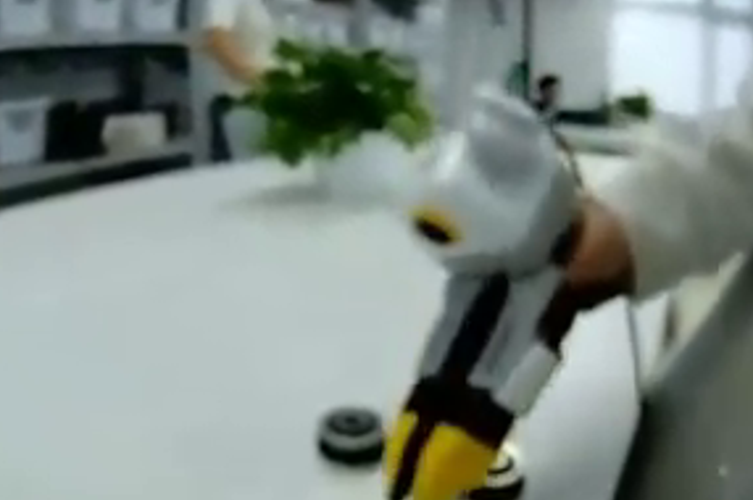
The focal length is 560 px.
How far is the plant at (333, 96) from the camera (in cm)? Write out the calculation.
Physical size ≈ 29.2 cm
Endpoints: (255, 109), (414, 83)
Size in pixels = √((414 - 255)² + (109 - 83)²) = 161 px
Distance = focal length · physical size / size in pixels = 560 · 29.2 / 161 = 101.6 cm
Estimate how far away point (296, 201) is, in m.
1.03
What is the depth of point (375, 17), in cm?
388.0
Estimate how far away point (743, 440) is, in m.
0.24
